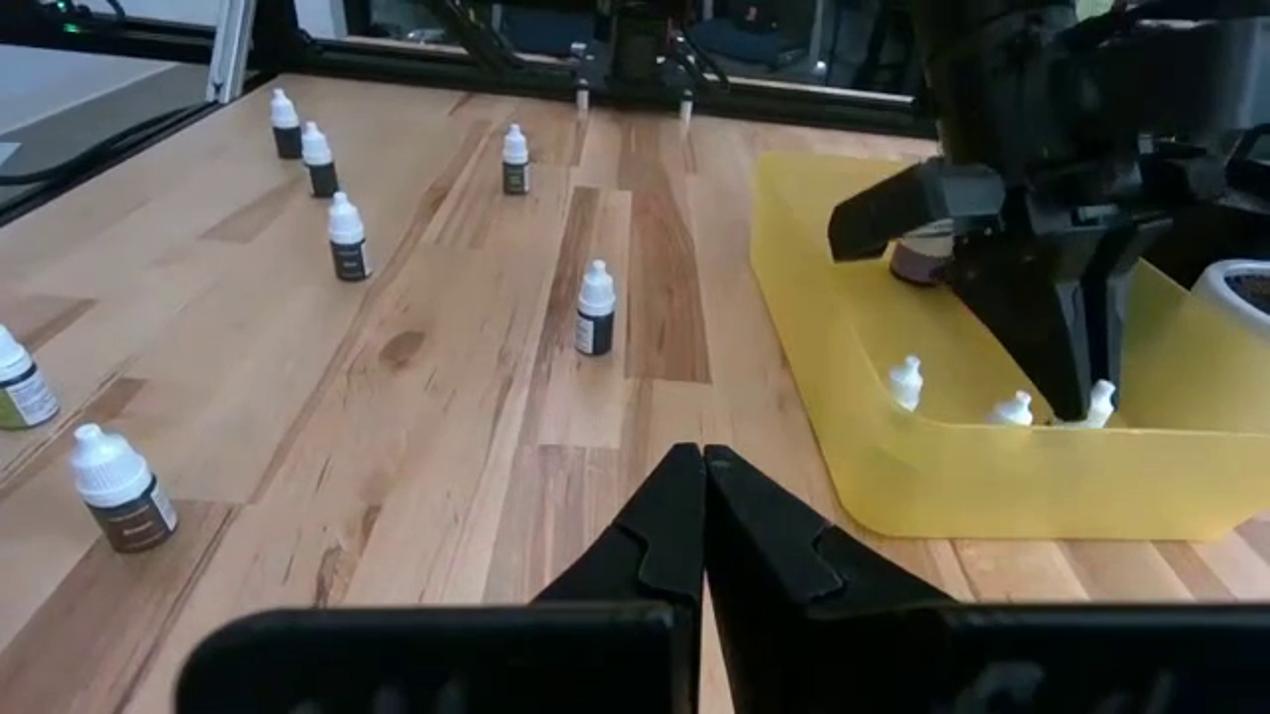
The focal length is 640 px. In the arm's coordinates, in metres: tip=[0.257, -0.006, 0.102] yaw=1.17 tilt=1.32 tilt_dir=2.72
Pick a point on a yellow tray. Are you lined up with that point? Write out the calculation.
Yellow tray: pixel (941, 476)
Spot straight below the gripper: below the picture
Offset right in the picture: about 0.109 m
Offset up in the picture: about 0.087 m
Picture right, in the arm's axes = (cos(yaw), sin(yaw)) = (cos(1.17), sin(1.17)) = (0.390, 0.921)
Picture up, in the arm's axes = (-sin(yaw), cos(yaw)) = (-0.921, 0.390)
Move = offset right * picture right + offset up * picture up = 0.109 * (0.390, 0.921) + 0.087 * (-0.921, 0.390) = (-0.038, 0.134) m
New position = tip + move = (0.257, -0.006) + (-0.038, 0.134) = (0.219, 0.128) m
Length of the move = sqrt((-0.038)^2 + 0.134^2) = 0.139 m
Lined up (within 0.02 m)? 0.139 >= 0.02, so no
